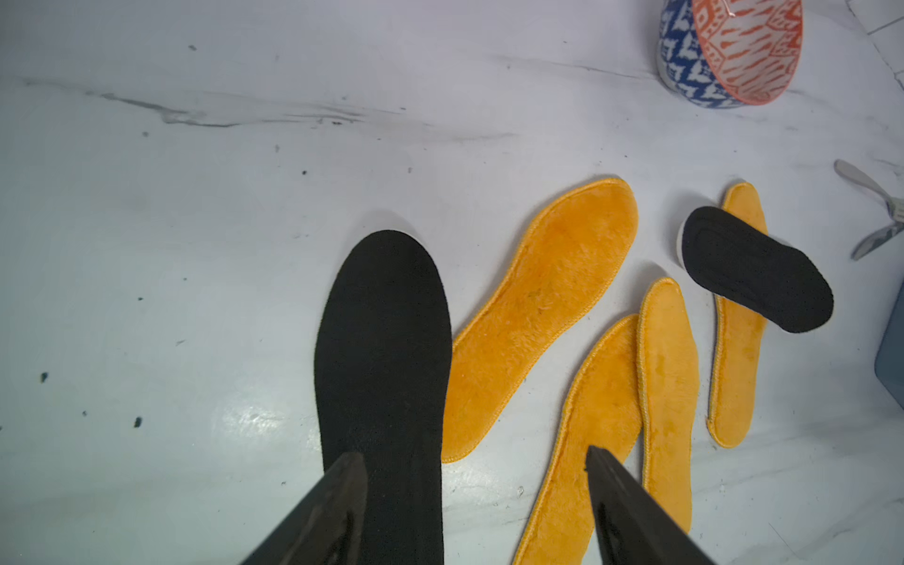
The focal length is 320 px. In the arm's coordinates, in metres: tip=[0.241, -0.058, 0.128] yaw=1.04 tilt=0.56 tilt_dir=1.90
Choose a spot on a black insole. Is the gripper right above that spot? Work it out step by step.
Black insole: pixel (384, 338)
Spot straight below the gripper: (401, 364)
Gap right in the image ≈ -0.009 m
Gap up in the image ≈ 0.016 m
Image right, in the arm's axes = (cos(yaw), sin(yaw)) = (cos(1.04), sin(1.04)) = (0.506, 0.862)
Image up, in the arm's axes = (-sin(yaw), cos(yaw)) = (-0.862, 0.506)
Move = gap right × image right + gap up × image up = -0.009 × (0.506, 0.862) + 0.016 × (-0.862, 0.506) = (-0.018, 0.000) m
Goal = tip + move = (0.241, -0.058) + (-0.018, 0.000) = (0.223, -0.058) m
Length of the move = √((-0.018)² + 0.000²) = 0.018 m
Lined up (within 0.02 m)? 0.018 < 0.02, so yes
